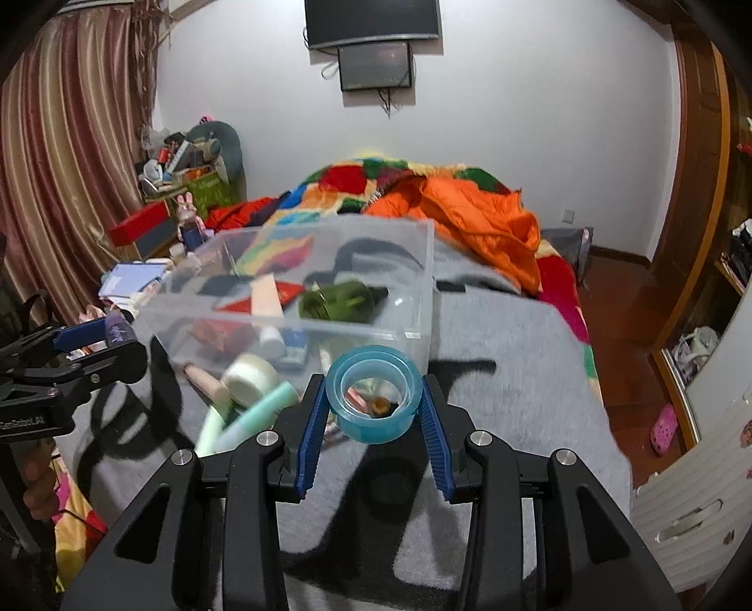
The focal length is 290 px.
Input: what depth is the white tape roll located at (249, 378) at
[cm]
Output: 18 cm
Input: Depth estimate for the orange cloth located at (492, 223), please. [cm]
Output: 51 cm
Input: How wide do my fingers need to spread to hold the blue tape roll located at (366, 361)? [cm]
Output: 4 cm
